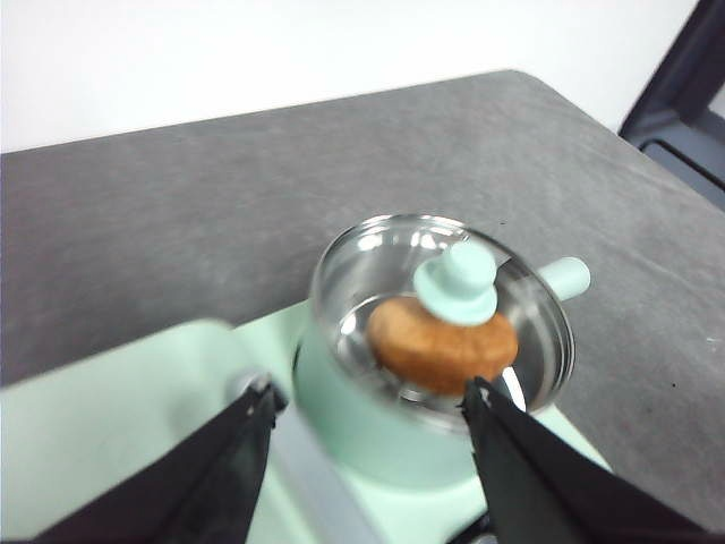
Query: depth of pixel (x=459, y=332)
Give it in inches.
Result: approx. 11.8 inches
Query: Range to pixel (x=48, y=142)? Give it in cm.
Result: approx. 51.9 centimeters
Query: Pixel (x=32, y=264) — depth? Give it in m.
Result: approx. 0.420 meters
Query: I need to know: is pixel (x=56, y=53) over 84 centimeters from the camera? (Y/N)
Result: N
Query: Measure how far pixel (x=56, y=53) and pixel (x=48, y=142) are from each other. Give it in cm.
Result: approx. 9.5 centimeters
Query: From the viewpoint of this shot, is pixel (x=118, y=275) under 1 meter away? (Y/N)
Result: Y
